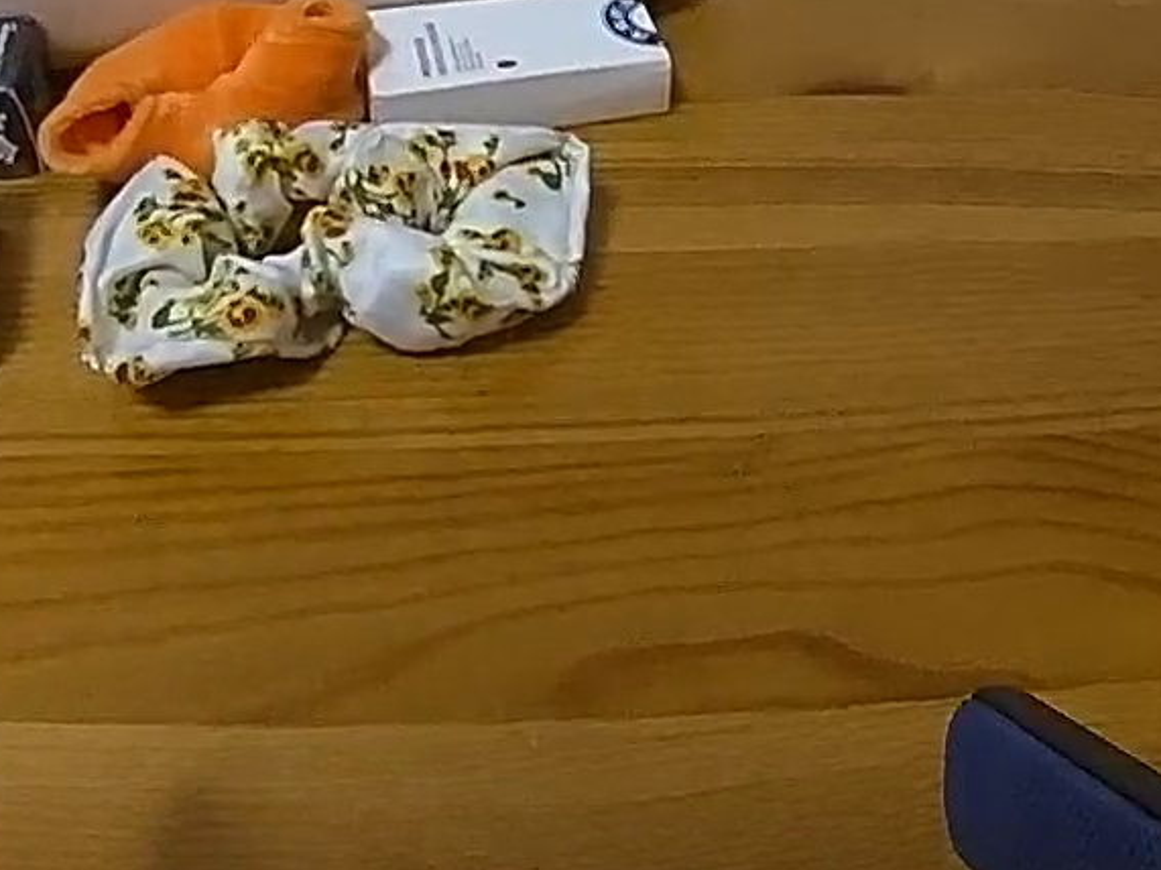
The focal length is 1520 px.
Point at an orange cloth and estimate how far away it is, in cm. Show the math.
Pixel: (202, 72)
Endpoints: (39, 146), (366, 30)
Size in the image = sqrt((366 - 39)^2 + (146 - 30)^2) = 347 px
Actual size ≈ 6.6 cm
Distance from the camera = focal length * actual size / size in the image = 1520 * 6.6 / 347 = 28.9 cm
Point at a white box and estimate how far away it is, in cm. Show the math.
Pixel: (552, 61)
Endpoints: (368, 77), (665, 49)
Size in the image = sqrt((665 - 368)^2 + (77 - 49)^2) = 298 px
Actual size ≈ 5.8 cm
Distance from the camera = focal length * actual size / size in the image = 1520 * 5.8 / 298 = 29.6 cm
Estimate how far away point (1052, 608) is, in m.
0.208
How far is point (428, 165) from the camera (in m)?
0.257
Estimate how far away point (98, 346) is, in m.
0.237
